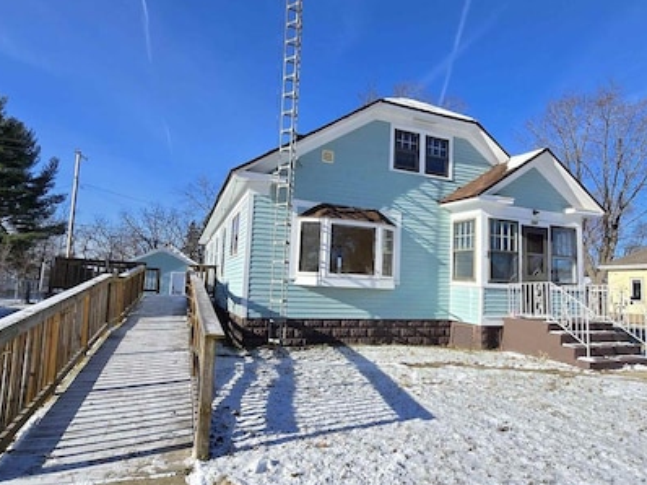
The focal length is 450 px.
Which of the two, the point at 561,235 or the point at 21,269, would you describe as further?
the point at 21,269

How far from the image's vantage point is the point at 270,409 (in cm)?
502

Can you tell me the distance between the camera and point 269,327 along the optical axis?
911 centimetres

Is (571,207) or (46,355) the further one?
(571,207)

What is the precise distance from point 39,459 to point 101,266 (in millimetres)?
16744

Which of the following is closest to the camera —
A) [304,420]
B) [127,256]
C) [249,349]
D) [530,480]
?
[530,480]

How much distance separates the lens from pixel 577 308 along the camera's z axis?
28.7 ft

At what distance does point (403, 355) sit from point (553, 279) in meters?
4.37

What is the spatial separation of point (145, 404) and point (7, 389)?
1.40 meters

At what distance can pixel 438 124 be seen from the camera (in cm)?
1048

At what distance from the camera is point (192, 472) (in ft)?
11.4

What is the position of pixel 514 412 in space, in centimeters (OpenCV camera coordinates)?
(220, 195, 497)

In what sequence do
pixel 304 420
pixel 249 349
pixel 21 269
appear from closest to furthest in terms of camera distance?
pixel 304 420 < pixel 249 349 < pixel 21 269

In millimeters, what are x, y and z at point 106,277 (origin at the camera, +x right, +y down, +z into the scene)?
(-4015, 665, 8948)

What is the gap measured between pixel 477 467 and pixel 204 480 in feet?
6.77

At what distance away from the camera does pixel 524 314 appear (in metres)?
9.29

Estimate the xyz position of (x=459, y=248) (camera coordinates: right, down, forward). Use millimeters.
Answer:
(3152, 138, 10122)

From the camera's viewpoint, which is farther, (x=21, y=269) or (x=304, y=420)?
(x=21, y=269)

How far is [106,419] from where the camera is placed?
4.56m

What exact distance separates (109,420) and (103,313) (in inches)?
195

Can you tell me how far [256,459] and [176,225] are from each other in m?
40.9

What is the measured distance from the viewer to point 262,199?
9.33m

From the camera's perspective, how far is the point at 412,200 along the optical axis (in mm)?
10172
